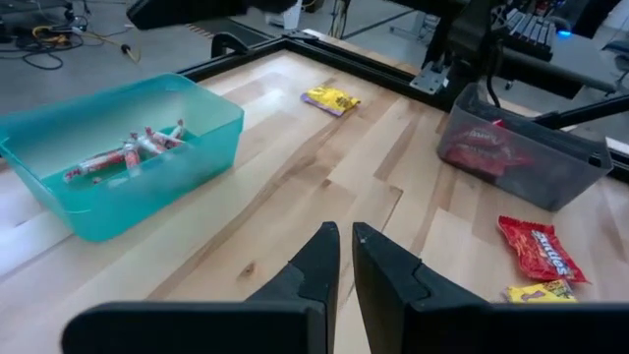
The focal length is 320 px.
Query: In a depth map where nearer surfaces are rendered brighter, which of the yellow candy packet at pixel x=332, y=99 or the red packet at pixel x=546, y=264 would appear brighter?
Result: the red packet
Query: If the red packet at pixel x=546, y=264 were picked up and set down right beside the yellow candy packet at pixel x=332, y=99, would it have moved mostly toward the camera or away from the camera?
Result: away from the camera
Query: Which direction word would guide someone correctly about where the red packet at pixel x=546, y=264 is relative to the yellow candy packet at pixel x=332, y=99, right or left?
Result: right
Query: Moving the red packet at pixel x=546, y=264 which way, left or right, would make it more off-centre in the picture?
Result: right
